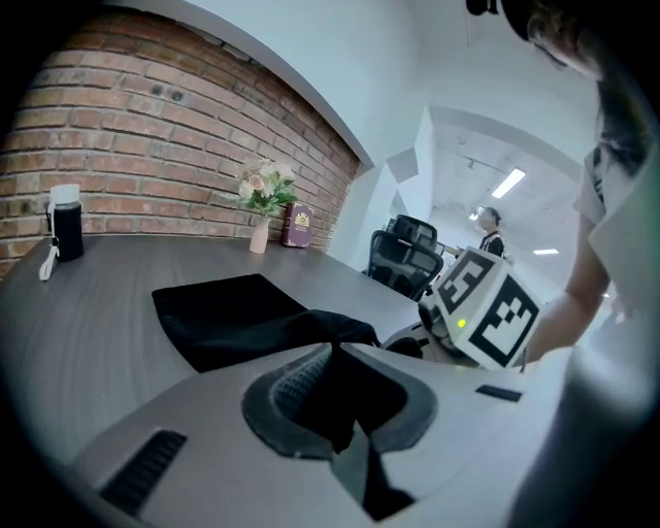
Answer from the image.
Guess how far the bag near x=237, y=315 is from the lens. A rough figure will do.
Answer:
It's 0.23 metres away.
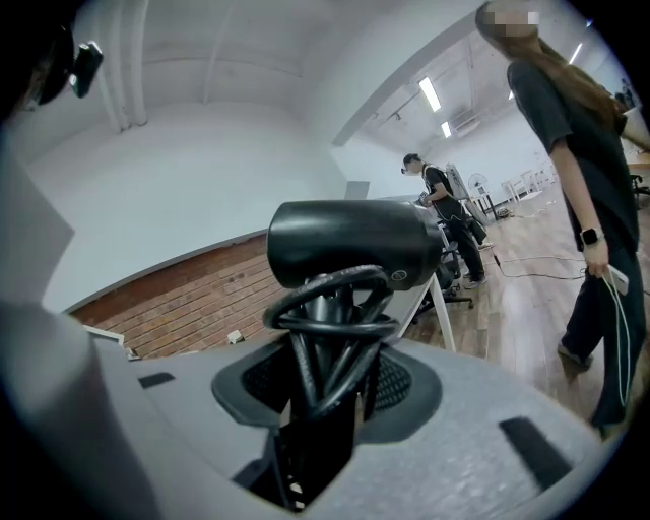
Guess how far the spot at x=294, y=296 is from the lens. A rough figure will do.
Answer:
It's 0.08 metres away.
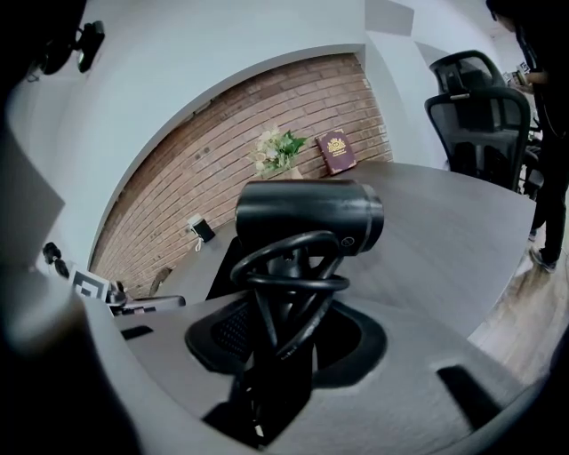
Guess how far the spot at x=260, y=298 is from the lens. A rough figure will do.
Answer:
It's 0.08 metres away.
